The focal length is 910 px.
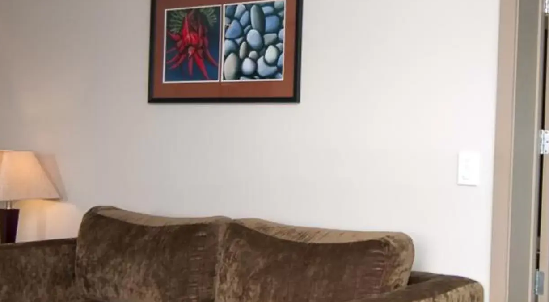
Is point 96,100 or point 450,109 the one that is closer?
point 450,109

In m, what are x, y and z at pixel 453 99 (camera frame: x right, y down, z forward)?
(0.66, -0.19, 3.36)

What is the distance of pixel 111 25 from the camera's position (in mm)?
4597

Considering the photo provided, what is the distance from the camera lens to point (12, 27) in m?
5.08

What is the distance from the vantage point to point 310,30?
12.6 feet

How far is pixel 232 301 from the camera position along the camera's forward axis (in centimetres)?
354

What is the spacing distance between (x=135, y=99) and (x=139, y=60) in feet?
0.64

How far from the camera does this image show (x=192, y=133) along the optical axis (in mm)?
4254

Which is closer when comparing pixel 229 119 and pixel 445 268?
pixel 445 268

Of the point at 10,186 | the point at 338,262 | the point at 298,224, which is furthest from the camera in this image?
the point at 10,186

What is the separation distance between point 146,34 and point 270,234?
1391 millimetres

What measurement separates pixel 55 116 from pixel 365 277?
2318 mm

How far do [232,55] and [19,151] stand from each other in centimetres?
147

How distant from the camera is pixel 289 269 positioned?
3388 millimetres

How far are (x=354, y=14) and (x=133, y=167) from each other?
1444mm

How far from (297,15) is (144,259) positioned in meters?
1.22

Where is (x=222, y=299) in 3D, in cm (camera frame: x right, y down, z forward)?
(-20, 58, 358)

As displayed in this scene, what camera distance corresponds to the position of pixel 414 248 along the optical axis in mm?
3396

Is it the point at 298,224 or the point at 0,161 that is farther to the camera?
the point at 0,161

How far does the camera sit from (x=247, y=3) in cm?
402

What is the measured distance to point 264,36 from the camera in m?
3.96

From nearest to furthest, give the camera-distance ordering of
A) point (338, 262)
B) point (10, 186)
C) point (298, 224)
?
point (338, 262)
point (298, 224)
point (10, 186)

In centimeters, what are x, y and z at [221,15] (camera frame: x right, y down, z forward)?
(-23, -61, 413)
